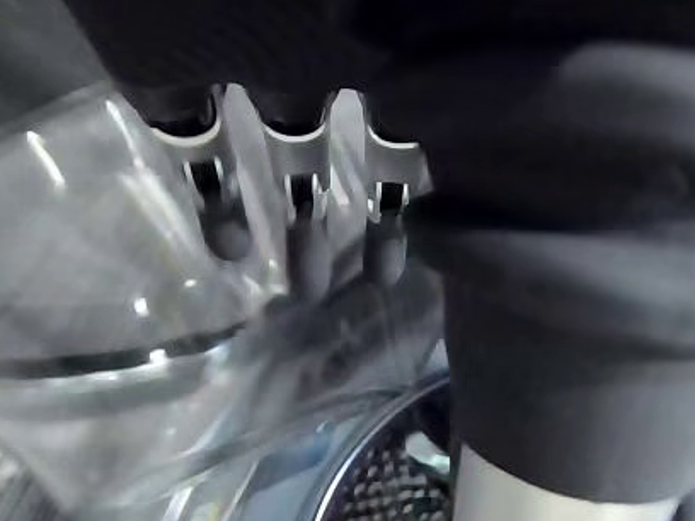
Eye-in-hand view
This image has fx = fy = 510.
**Question:** Estimate how far from the lens the surface at (678, 414) is.
**Answer:** 5.4 cm.

**Question:** closer one? the surface at (534, 496) / the surface at (419, 181)
**Answer:** The surface at (534, 496), I think.

**Question:** Estimate the camera's range to the surface at (603, 200).
**Answer:** Roughly 4.9 cm from the viewpoint.

**Question:** In this picture, how far from the camera is the surface at (528, 79)?
**Answer:** I'd estimate 5.0 cm.

**Question:** distance camera the surface at (634, 435)
**Answer:** The depth is 5.6 cm.

**Question:** How far away from the viewer does the surface at (12, 508) sit?
**Answer:** 53.0 cm, roughly.

**Question:** Taking depth into account, what's the distance between the surface at (534, 496) and the surface at (12, 508)?
**Answer:** Somewhere around 62.6 cm.

**Question:** Estimate the distance that separates the surface at (678, 414) and the surface at (528, 79).
**Answer:** 4.1 cm

